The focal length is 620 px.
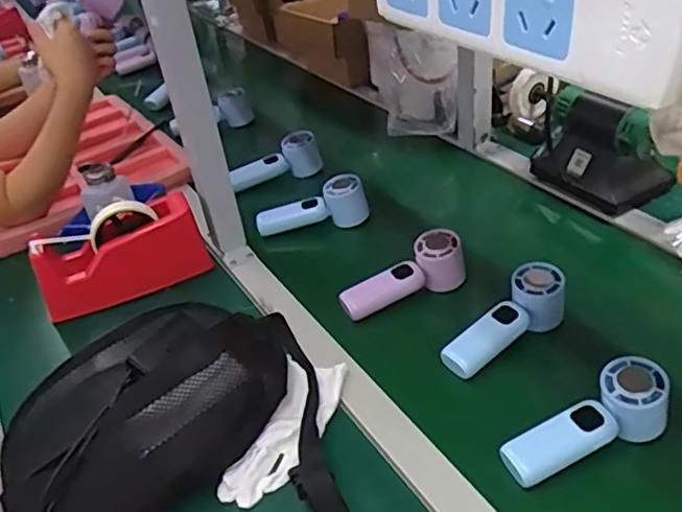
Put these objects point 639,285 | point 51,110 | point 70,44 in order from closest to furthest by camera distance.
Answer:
point 639,285
point 70,44
point 51,110

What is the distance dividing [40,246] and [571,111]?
68.5cm

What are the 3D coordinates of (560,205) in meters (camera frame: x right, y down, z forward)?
(0.317, -0.073, 0.904)

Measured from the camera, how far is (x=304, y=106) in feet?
4.604

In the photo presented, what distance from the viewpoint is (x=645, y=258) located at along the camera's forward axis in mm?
784

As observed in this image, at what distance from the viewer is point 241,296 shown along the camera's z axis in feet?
2.483

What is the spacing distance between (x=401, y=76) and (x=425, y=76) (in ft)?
0.126

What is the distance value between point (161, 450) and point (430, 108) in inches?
28.29

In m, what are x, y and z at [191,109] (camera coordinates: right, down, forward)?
(-0.200, -0.196, 0.836)

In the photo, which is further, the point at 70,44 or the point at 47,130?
the point at 47,130

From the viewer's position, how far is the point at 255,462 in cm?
55.7

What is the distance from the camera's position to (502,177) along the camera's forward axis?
980mm

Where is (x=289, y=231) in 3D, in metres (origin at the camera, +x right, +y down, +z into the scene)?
(-0.070, -0.034, 0.859)

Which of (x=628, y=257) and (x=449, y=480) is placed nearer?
(x=449, y=480)

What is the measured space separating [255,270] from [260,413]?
0.278 m

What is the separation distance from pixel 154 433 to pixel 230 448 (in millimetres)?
67

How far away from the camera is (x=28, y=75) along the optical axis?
1226mm

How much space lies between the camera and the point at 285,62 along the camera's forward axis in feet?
4.346

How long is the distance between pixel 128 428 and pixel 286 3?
3.217 ft

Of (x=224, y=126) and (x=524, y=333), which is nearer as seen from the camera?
(x=524, y=333)

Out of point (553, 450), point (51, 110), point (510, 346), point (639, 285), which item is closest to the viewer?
point (553, 450)

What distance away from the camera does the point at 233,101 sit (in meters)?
1.142

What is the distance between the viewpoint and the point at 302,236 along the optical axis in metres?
0.864
